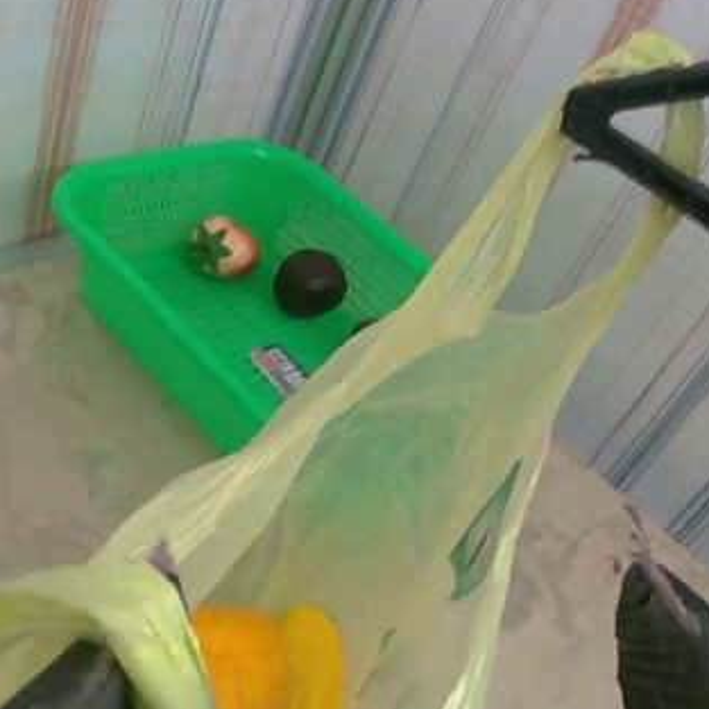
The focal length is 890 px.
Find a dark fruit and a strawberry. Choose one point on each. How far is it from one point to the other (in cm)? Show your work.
Dark fruit: at (309, 277), depth ≈ 76.6 cm
Strawberry: at (223, 248), depth ≈ 76.6 cm
Difference in the image plane ≈ 7.9 cm
Depth difference = 76.6 − 76.6 = 0.0 cm
Straight-line distance = √(difference in the image plane² + depth difference²) = √(7.9² + 0.0²) = 7.9 cm
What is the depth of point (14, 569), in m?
0.52
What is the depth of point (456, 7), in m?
0.82
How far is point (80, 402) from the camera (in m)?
0.63
